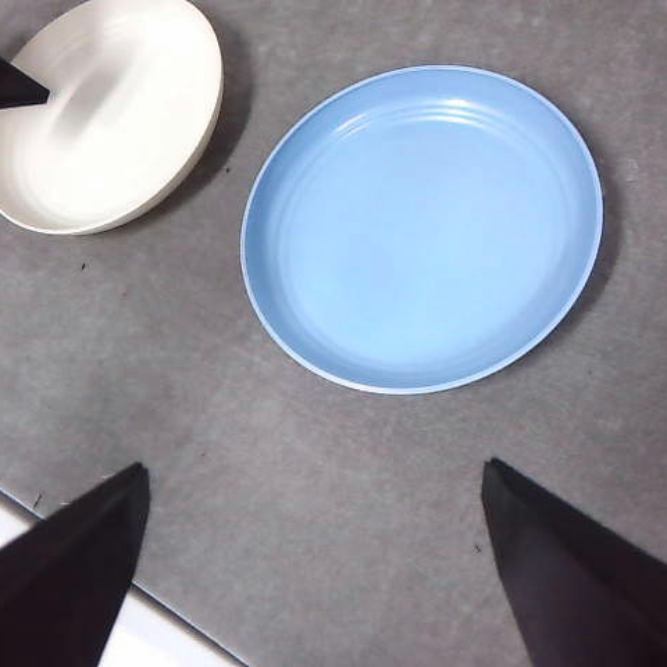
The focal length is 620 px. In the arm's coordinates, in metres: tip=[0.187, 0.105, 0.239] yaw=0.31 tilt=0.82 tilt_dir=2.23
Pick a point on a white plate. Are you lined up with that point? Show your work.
White plate: at (103, 117)
Spot straight below the gripper: (462, 547)
Error right in the image ≈ -0.238 m
Error up in the image ≈ 0.307 m
Image right, in the arm's axes = (cos(yaw), sin(yaw)) = (cos(0.31), sin(0.31)) = (0.952, 0.305)
Image up, in the arm's axes = (-sin(yaw), cos(yaw)) = (-0.305, 0.952)
Move = error right × image right + error up × image up = -0.238 × (0.952, 0.305) + 0.307 × (-0.305, 0.952) = (-0.320, 0.220) m
New position = tip + move = (0.187, 0.105) + (-0.320, 0.220) = (-0.133, 0.325) m
Length of the move = √((-0.320)² + 0.220²) = 0.388 m
Lined up (within 0.02 m)? 0.388 ≥ 0.02, so no
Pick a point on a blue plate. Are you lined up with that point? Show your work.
Blue plate: at (423, 224)
Spot straight below the gripper: (462, 547)
Error right in the image ≈ -0.007 m
Error up in the image ≈ 0.181 m
Image right, in the arm's axes = (cos(yaw), sin(yaw)) = (cos(0.31), sin(0.31)) = (0.952, 0.305)
Image up, in the arm's axes = (-sin(yaw), cos(yaw)) = (-0.305, 0.952)
Move = error right × image right + error up × image up = -0.007 × (0.952, 0.305) + 0.181 × (-0.305, 0.952) = (-0.062, 0.170) m
New position = tip + move = (0.187, 0.105) + (-0.062, 0.170) = (0.125, 0.275) m
Length of the move = √((-0.062)² + 0.170²) = 0.181 m
Lined up (within 0.02 m)? 0.181 ≥ 0.02, so no
